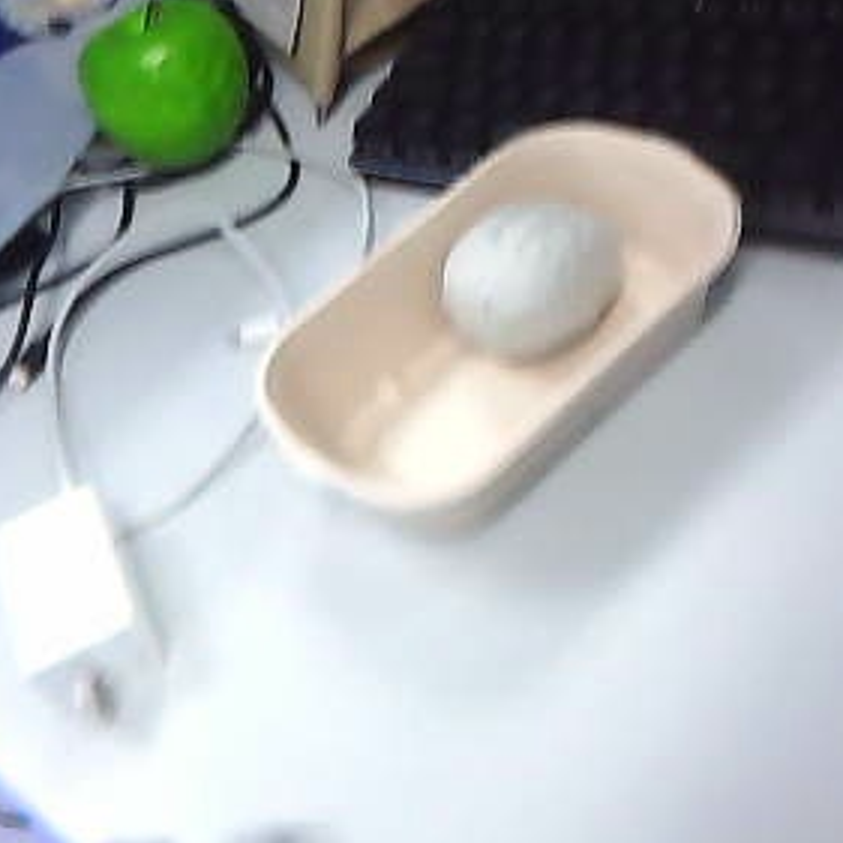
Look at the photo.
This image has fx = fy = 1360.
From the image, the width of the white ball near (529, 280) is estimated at 6.6 centimetres.
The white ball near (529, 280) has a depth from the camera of 49.9 centimetres.
